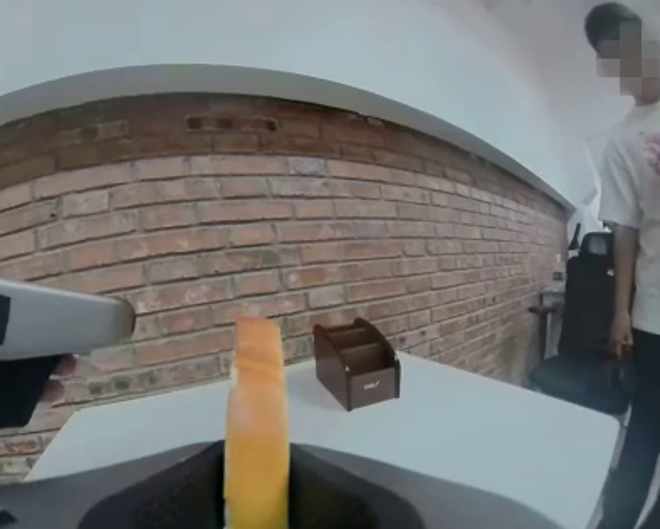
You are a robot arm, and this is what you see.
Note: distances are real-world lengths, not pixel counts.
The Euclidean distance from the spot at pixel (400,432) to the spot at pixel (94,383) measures 59.1 centimeters.
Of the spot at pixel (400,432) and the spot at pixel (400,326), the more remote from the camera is the spot at pixel (400,326).
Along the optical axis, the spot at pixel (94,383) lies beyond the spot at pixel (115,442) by 10.2 centimeters.
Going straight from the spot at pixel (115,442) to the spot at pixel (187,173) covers 54.9 centimeters.
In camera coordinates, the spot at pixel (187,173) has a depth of 49.9 centimeters.
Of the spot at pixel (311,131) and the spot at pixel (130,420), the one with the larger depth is the spot at pixel (311,131).
